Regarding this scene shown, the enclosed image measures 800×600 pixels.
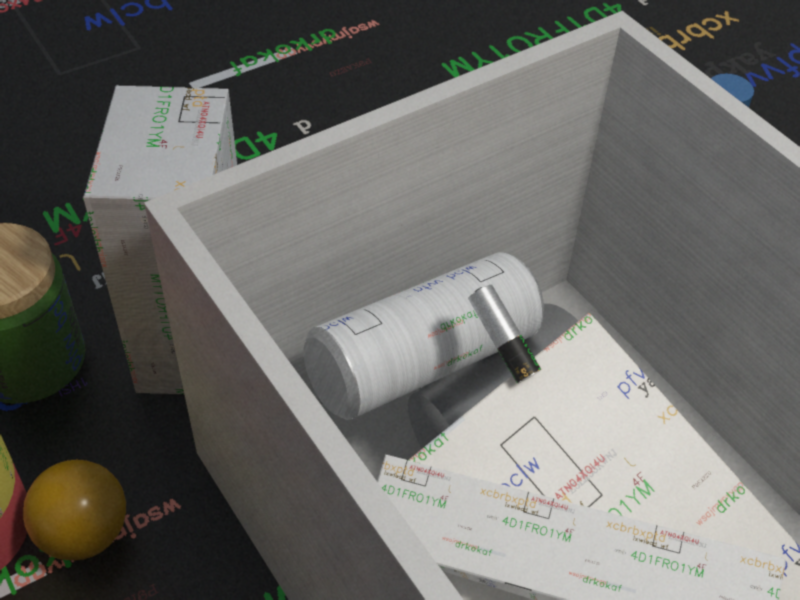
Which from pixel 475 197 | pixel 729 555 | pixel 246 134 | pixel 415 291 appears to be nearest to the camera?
pixel 729 555

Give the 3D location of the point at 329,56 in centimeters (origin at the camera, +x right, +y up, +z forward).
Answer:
(-6.2, 21.3, 95.5)

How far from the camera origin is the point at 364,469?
1.408ft

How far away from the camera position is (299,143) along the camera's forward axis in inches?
21.74

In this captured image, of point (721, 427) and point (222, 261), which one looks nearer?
point (222, 261)

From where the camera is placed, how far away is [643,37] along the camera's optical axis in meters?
0.618

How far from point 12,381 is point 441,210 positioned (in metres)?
0.289

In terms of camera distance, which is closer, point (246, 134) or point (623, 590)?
point (623, 590)

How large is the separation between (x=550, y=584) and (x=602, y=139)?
0.994 feet

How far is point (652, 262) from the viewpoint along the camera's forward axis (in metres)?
0.690

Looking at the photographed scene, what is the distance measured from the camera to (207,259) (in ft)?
1.638

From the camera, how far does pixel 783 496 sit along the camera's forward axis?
67.4cm

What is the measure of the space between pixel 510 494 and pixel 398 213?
0.187m

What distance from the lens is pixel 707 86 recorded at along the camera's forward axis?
1.937 ft

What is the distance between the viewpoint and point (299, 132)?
0.889 metres

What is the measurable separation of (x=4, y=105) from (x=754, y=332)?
62.1cm

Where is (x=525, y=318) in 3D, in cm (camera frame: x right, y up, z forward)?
(7.1, -1.0, 61.8)
